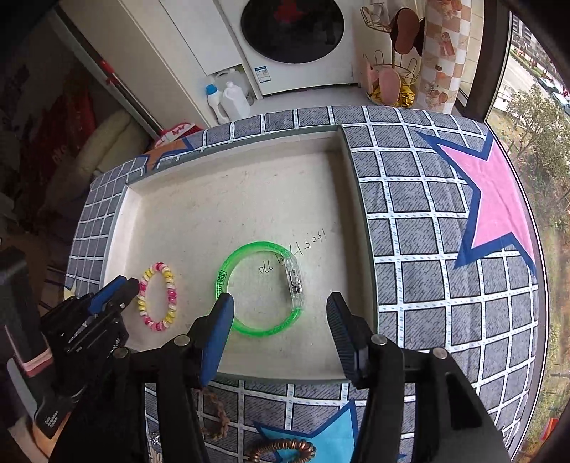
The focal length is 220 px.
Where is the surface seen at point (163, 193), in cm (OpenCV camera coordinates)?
(-15.5, -6.6, 26.1)

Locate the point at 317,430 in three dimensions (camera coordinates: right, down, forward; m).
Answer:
(0.031, 0.154, 0.129)

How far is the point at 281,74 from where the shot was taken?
3.168 feet

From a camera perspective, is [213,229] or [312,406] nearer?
[312,406]

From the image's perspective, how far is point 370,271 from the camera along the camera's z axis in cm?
13.8

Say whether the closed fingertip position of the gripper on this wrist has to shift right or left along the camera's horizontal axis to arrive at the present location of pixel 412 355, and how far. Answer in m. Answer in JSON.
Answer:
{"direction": "right", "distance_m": 0.053}

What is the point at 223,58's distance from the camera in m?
0.877

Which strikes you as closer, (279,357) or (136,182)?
(279,357)

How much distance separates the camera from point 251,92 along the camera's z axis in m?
1.136

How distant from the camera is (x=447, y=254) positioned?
14.9 cm

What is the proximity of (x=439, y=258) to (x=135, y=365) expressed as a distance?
0.706ft

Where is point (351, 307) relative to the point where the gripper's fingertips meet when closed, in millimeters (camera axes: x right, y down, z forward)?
(55, 13, 29)

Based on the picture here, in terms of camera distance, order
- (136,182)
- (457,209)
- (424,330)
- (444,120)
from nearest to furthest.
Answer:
(424,330), (457,209), (444,120), (136,182)

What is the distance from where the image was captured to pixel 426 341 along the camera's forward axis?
133 mm

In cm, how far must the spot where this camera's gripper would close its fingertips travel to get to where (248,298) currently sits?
6.0

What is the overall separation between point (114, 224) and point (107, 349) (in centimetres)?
18.9

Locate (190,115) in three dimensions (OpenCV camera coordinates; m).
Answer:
(-0.466, -0.669, 0.944)

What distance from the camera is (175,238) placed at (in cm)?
22.7

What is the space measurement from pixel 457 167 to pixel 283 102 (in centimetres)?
121.6

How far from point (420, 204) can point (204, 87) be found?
129.9cm

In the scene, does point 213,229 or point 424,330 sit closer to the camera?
point 424,330

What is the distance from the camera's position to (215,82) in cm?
100.8

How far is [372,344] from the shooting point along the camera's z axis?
74mm

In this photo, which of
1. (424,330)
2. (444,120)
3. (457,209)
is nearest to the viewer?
(424,330)

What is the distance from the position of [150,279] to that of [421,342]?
276 mm

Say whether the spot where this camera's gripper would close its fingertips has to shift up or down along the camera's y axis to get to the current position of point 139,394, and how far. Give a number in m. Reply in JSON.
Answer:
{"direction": "down", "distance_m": 0.017}

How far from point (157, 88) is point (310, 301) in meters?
1.112
